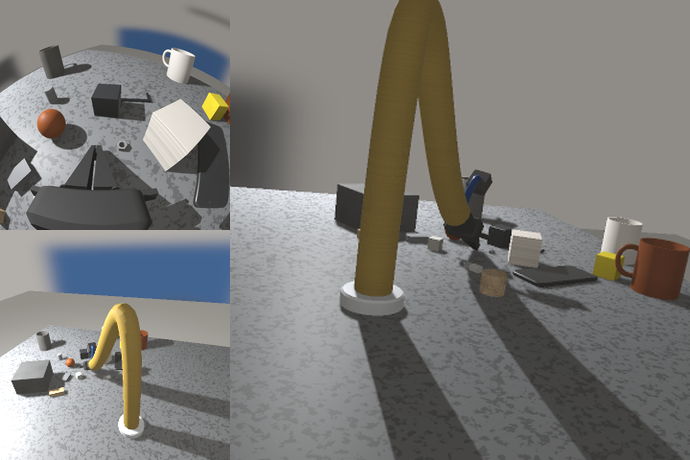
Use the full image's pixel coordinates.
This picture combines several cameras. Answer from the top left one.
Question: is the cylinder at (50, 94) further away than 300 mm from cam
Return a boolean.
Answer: false

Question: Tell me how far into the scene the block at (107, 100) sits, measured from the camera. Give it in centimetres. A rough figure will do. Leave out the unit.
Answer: 16

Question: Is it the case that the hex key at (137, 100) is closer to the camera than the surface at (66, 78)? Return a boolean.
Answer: true

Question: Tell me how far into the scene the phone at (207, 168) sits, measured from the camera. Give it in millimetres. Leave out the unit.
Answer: 109

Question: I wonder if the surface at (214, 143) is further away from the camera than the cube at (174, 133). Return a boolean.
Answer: true

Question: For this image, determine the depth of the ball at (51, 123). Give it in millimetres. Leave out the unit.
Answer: 130

